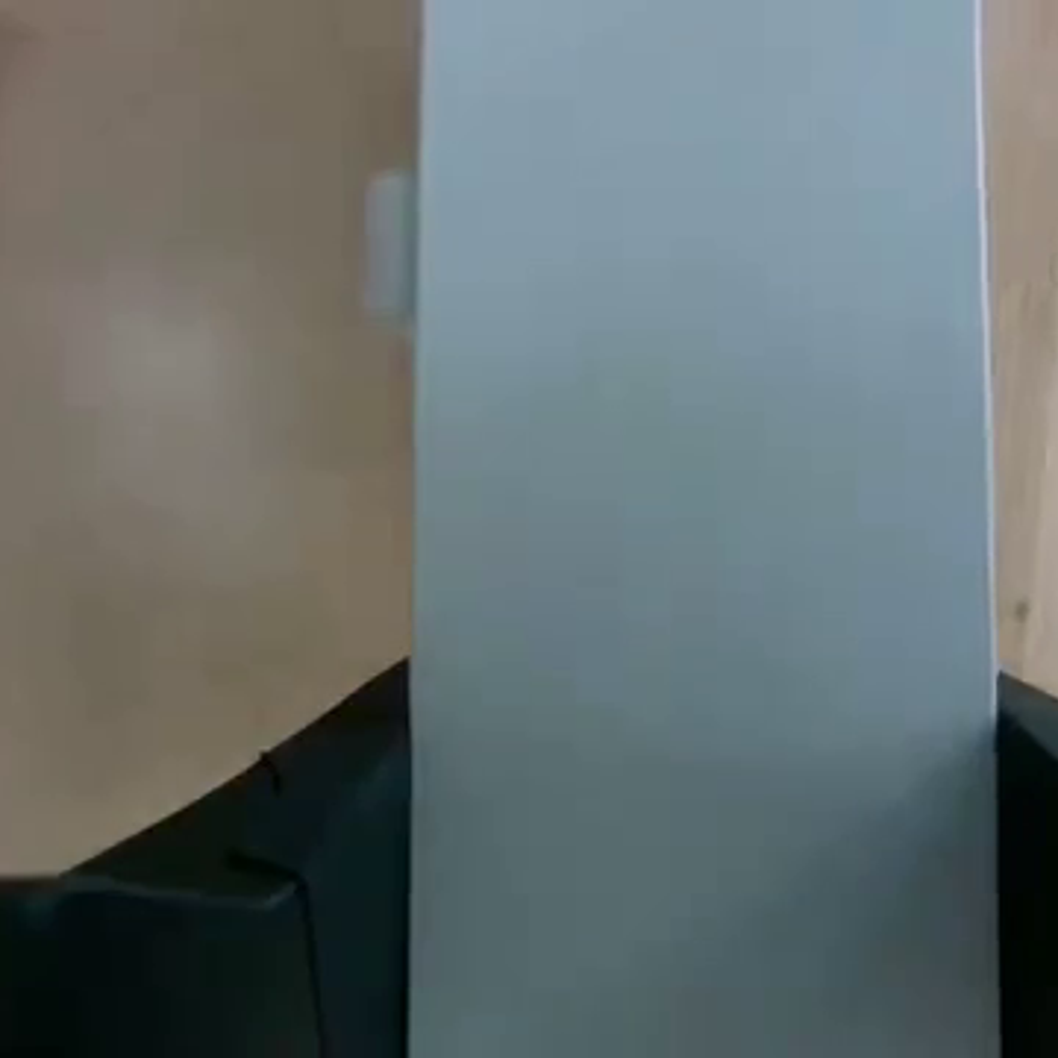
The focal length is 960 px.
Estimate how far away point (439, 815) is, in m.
0.08
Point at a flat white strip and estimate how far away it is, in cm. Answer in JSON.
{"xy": [697, 530], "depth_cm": 7.6}
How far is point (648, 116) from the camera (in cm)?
7.6
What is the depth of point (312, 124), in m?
0.14
